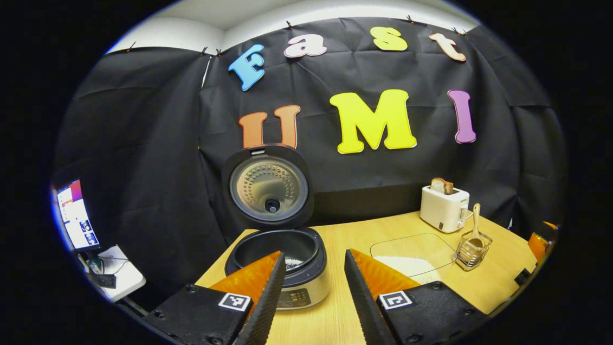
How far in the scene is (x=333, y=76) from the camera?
0.656 metres

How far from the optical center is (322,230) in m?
0.705

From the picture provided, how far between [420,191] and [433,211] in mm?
145

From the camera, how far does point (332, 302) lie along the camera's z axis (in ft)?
0.920

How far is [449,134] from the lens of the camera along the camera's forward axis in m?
0.526

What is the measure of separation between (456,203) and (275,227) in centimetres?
58.8

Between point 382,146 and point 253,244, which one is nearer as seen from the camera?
point 253,244

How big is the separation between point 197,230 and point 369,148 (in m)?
0.971

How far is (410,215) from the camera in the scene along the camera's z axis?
66.0 centimetres

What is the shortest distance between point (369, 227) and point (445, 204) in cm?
33.1

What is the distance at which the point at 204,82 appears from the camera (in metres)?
0.793

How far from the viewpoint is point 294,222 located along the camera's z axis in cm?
44.5

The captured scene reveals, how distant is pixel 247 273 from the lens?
0.335ft

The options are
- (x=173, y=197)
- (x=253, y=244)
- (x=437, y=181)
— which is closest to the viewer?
(x=253, y=244)

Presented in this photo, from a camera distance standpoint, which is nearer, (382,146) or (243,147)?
(382,146)

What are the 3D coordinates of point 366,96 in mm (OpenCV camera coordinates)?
(242, -362, 622)

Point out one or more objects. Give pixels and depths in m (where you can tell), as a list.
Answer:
- wooden spoon (476,224)
- counter (319,331)
- rice cooker (292,266)
- chopstick holder (473,249)
- toaster (444,206): 0.444 m

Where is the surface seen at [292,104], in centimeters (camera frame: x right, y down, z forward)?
(-6.7, -35.9, 74.0)
